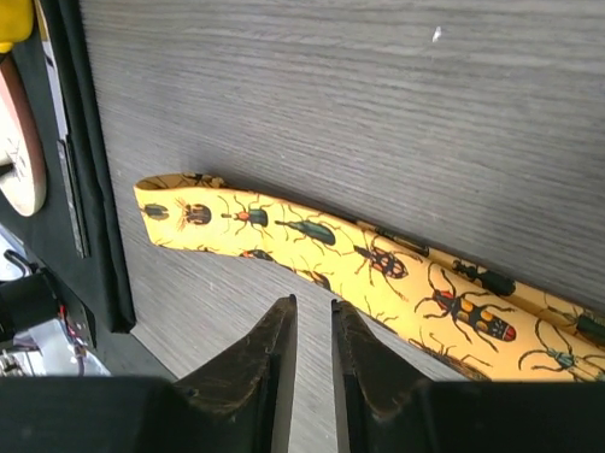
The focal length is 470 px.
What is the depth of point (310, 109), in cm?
19.5
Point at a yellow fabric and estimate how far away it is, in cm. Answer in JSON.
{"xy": [520, 333], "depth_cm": 14.8}
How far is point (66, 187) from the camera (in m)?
0.409
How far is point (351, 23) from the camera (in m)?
0.168
